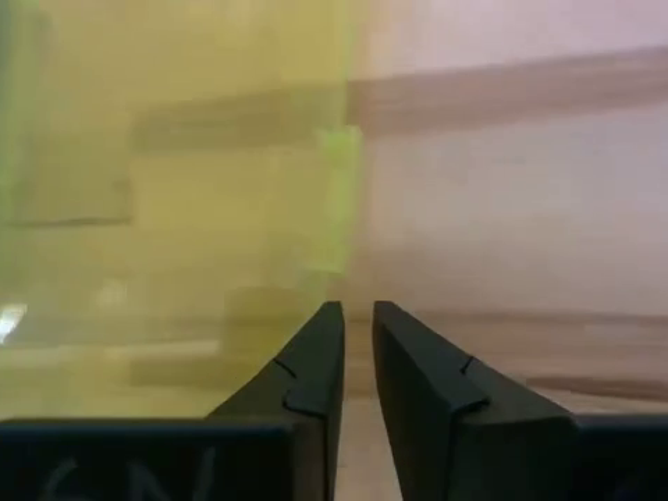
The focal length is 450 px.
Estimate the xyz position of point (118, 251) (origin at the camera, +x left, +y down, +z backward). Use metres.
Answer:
(0.077, 0.000, -0.161)

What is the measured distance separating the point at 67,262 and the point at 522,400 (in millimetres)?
160

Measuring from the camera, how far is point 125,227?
0.529 ft

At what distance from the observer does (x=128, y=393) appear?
0.513 feet

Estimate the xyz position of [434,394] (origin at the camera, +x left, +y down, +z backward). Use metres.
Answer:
(-0.015, 0.021, -0.068)

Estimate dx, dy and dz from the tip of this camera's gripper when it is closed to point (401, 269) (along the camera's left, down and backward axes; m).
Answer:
(-0.012, -0.013, -0.028)

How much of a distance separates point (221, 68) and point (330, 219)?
2.63 inches

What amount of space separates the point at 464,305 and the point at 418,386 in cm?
6.3

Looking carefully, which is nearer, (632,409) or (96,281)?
(632,409)

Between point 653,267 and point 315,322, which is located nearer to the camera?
point 315,322

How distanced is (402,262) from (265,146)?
60mm

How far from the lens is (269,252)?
0.485 feet

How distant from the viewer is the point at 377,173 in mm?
141

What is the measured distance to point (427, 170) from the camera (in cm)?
13.7

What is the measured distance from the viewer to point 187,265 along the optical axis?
155 millimetres

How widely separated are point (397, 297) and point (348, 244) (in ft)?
0.072

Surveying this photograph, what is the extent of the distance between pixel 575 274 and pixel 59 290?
17.2cm

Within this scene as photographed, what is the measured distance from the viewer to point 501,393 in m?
0.065

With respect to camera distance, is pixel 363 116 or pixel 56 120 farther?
pixel 56 120

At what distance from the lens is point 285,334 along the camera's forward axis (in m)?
0.145

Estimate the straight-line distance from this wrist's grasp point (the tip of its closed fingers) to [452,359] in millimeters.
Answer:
35

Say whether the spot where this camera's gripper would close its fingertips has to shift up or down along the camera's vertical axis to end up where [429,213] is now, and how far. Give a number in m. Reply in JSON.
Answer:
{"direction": "up", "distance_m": 0.030}

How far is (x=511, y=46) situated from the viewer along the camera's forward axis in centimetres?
13.3

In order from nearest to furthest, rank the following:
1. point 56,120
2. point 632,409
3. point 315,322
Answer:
1. point 315,322
2. point 632,409
3. point 56,120

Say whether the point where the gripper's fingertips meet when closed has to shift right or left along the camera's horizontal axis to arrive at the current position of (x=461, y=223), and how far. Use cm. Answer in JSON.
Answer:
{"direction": "right", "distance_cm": 2.9}

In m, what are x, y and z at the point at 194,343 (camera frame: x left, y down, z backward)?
(0.047, 0.031, -0.152)

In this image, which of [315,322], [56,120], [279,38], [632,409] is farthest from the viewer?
[56,120]
